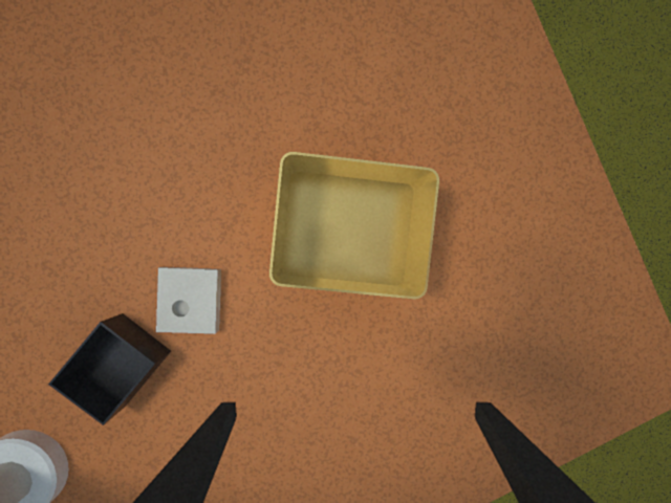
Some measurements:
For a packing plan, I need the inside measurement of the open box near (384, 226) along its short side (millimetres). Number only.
117
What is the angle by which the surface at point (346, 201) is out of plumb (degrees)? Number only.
90
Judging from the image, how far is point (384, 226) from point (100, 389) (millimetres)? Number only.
363
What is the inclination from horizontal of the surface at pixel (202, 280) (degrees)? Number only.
0
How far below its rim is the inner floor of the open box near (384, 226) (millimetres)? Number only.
76
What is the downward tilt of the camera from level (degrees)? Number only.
87
